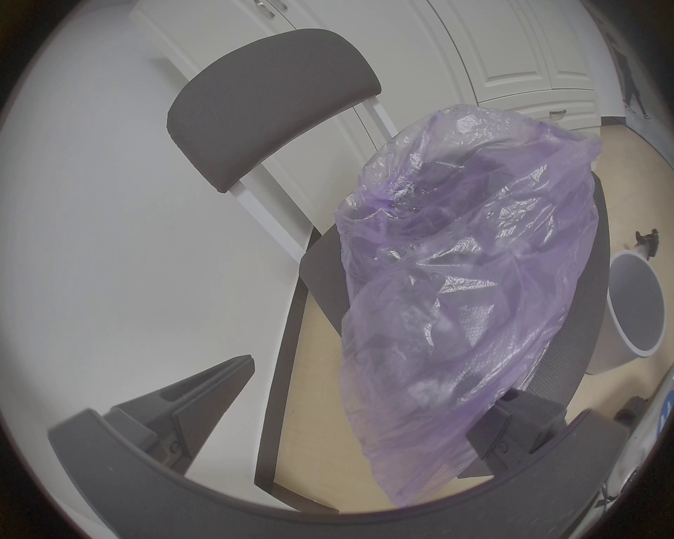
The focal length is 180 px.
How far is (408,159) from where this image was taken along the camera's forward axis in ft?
0.680

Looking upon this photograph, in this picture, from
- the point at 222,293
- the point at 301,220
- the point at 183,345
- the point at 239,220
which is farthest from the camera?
the point at 301,220

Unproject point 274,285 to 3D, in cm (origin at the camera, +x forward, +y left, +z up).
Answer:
(80.0, 28.4, -6.8)

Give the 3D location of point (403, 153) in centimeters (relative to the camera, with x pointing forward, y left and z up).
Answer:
(20.8, -8.9, 15.7)

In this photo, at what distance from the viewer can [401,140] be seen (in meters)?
0.208

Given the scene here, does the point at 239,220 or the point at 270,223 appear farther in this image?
the point at 239,220

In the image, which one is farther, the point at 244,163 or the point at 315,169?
the point at 315,169

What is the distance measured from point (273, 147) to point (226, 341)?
587mm

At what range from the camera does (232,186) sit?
0.835ft

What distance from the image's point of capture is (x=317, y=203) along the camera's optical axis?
2.466 ft

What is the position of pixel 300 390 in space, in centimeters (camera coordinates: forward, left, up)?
(63.2, 14.4, -47.3)

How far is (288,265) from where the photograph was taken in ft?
3.018

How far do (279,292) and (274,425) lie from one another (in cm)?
55.6

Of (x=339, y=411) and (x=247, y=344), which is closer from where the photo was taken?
(x=339, y=411)

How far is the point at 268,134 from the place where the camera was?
0.744ft

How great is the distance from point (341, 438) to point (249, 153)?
2.453ft

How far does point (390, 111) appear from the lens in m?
0.455

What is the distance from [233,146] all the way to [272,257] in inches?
26.16

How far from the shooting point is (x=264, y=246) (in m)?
0.818

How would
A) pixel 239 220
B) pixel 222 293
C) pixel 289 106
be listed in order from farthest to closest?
pixel 239 220 → pixel 222 293 → pixel 289 106

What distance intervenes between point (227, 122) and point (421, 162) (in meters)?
0.280

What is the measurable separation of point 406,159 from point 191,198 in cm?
73.9

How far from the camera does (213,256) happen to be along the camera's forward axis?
58.5 centimetres
